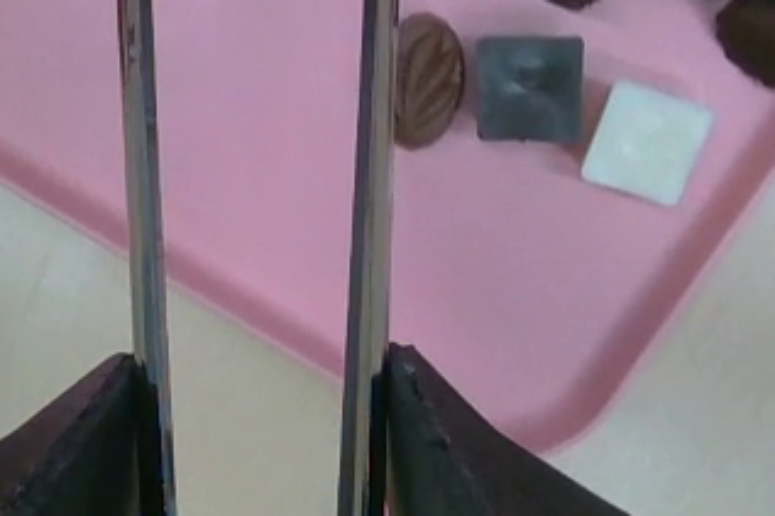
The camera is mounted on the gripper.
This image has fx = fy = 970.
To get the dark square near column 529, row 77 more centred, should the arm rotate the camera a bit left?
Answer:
no
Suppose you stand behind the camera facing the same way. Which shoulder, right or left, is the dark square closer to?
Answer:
right
